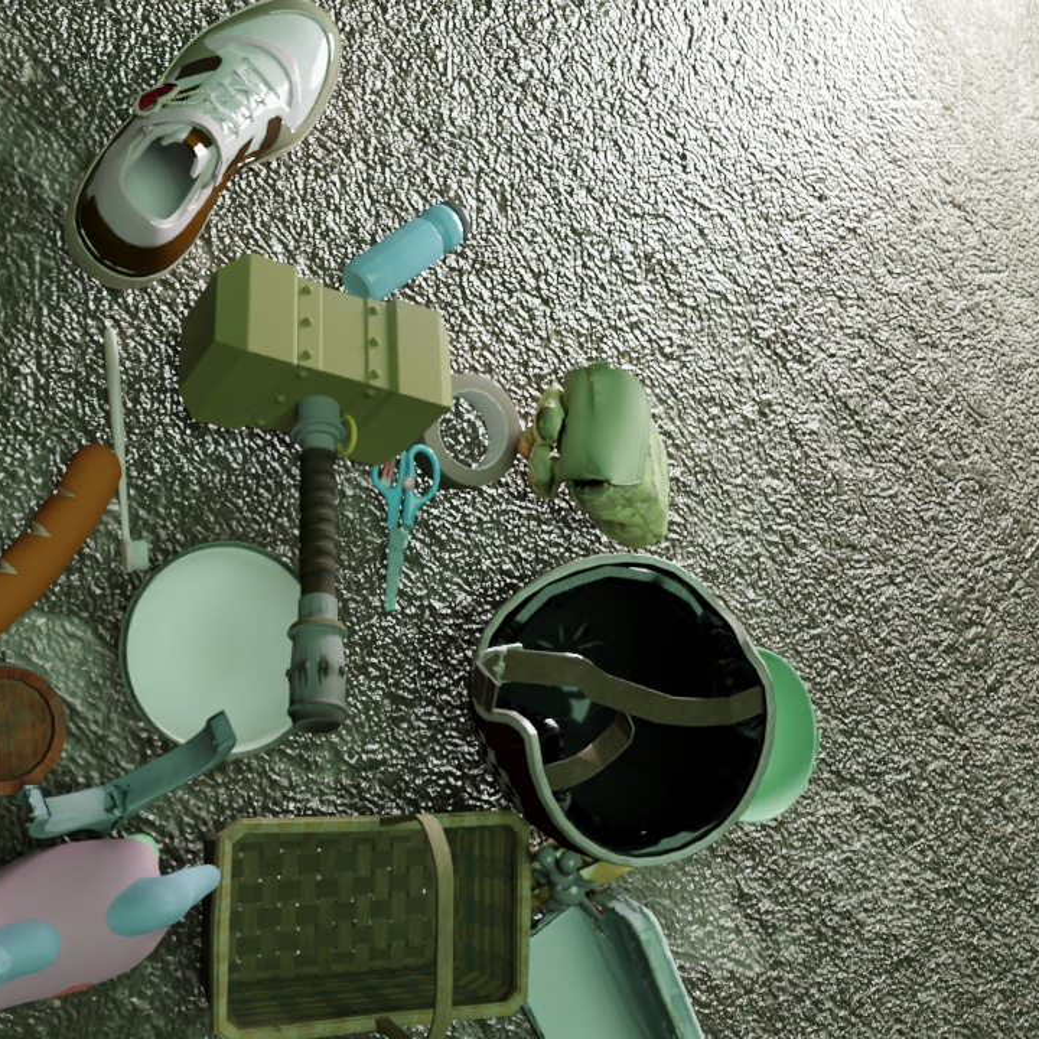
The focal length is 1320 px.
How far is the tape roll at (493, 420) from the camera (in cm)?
109.9
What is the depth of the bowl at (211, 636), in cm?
95.8
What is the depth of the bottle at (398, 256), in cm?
108.7
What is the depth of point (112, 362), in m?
0.96
